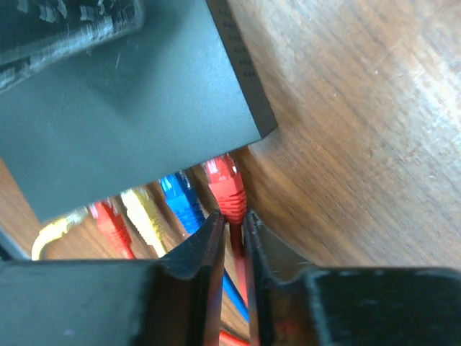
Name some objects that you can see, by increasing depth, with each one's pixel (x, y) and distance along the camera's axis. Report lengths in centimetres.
1. black plastic device: [184, 89], 10.8 cm
2. blue ethernet cable: [181, 197], 14.0 cm
3. yellow ethernet cable: [141, 209], 15.2 cm
4. yellow ethernet cable: [57, 228], 20.6 cm

